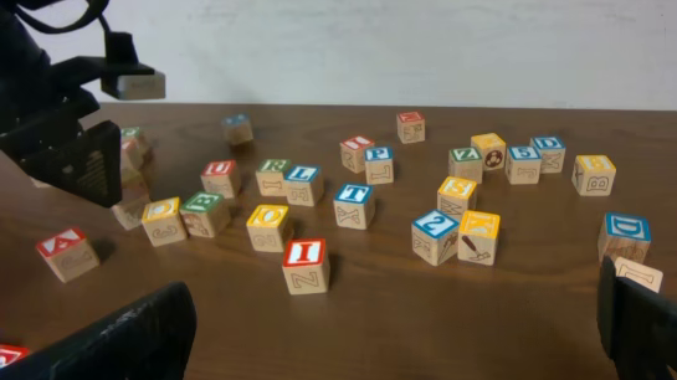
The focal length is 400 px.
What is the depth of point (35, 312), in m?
0.31
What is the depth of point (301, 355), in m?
0.27
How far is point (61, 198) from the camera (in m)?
0.45
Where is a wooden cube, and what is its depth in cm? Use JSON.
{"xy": [67, 253], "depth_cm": 32.9}
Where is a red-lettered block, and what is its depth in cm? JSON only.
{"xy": [219, 174], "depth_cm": 41.5}
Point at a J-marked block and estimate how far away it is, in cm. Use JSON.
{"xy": [625, 236], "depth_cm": 30.9}
